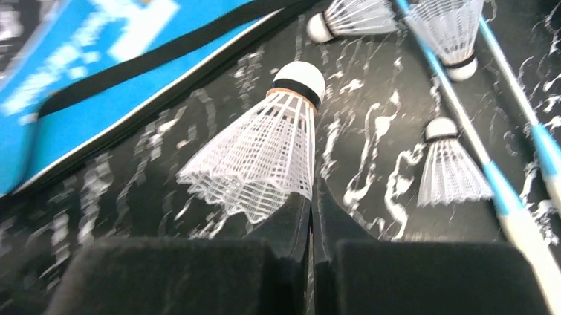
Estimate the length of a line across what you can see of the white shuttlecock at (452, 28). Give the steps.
Actual size ~ 5.6 cm
Edge pixels: (408, 24), (477, 31)
Size in pixels = sqrt((477 - 408)**2 + (31 - 24)**2) = 69 px
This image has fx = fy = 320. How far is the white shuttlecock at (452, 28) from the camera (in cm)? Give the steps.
Depth = focal length * actual size / size in pixels = 320 * 5.6 / 69 = 26.0 cm
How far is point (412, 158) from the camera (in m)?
0.312
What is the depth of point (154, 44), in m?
0.331
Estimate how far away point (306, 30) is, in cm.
32.3
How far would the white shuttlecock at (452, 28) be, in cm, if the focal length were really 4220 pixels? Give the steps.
Depth = focal length * actual size / size in pixels = 4220 * 5.6 / 69 = 342.5 cm
